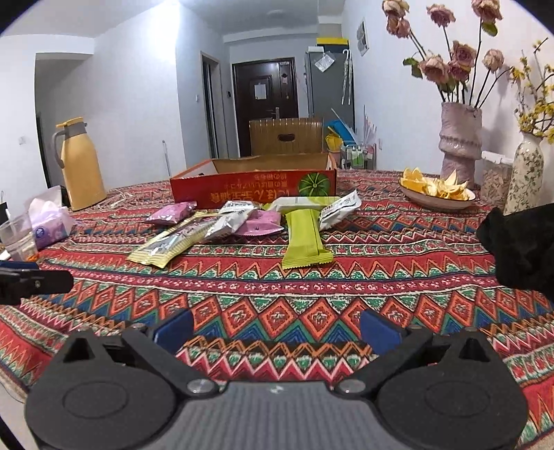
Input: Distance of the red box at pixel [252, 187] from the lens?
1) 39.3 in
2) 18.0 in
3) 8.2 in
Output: 2
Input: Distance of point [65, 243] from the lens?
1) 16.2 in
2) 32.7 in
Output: 1
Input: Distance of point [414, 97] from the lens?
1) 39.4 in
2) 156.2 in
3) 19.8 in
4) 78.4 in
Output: 1
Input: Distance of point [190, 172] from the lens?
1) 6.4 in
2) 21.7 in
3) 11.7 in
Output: 2
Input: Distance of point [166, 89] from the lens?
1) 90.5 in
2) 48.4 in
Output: 1
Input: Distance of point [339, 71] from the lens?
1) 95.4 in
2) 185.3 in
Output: 1
